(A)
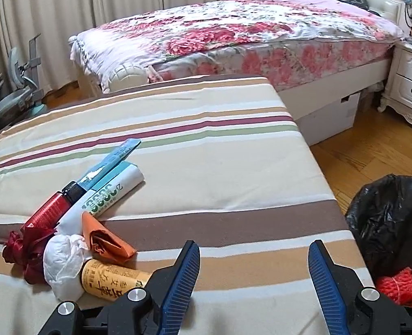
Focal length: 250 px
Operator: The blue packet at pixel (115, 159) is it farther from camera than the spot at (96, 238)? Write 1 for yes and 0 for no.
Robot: 1
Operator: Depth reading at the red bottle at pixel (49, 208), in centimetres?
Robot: 19 cm
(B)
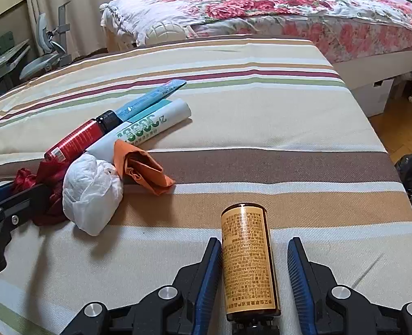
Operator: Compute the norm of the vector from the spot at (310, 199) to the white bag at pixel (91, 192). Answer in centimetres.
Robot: 12 cm
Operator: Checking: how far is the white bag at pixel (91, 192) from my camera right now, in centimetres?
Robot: 13 cm
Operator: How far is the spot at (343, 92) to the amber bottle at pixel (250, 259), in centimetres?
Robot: 19 cm
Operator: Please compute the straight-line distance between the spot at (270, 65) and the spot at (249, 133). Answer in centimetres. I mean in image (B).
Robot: 13 cm
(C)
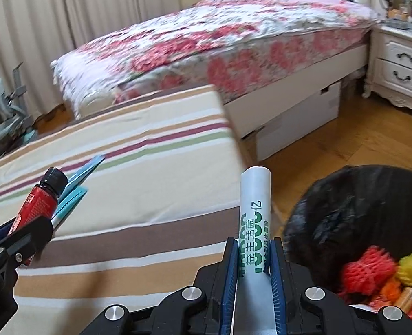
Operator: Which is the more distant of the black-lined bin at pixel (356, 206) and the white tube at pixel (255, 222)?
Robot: the black-lined bin
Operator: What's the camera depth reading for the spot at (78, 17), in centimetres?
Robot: 207 cm
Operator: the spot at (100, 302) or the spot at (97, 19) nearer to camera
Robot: the spot at (100, 302)
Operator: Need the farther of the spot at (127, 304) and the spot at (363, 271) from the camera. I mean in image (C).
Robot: the spot at (363, 271)
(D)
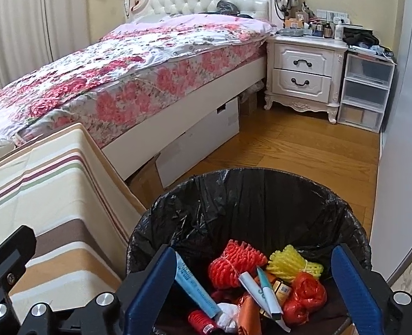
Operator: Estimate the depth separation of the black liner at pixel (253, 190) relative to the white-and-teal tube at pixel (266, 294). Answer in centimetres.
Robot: 10 cm
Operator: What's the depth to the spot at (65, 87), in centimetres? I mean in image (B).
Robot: 32 cm
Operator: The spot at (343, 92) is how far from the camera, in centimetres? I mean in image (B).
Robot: 21 cm
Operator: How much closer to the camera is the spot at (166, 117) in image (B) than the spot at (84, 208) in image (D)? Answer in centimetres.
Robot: 5 cm
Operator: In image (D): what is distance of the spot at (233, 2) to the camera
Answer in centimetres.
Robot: 176 cm
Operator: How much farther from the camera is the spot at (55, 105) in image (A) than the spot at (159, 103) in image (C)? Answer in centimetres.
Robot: 184 cm
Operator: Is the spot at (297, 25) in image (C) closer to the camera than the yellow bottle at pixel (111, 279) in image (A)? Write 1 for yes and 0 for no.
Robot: 0
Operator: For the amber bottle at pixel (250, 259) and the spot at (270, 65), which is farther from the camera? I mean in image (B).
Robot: the spot at (270, 65)
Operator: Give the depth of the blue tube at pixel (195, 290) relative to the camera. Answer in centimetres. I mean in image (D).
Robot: 27 cm
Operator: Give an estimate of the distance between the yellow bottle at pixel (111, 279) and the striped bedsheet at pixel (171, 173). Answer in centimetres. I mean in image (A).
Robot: 11 cm
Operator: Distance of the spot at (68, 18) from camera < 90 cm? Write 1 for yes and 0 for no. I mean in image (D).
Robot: 0
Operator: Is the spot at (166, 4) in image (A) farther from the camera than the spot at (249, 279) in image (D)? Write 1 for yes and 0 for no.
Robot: 1
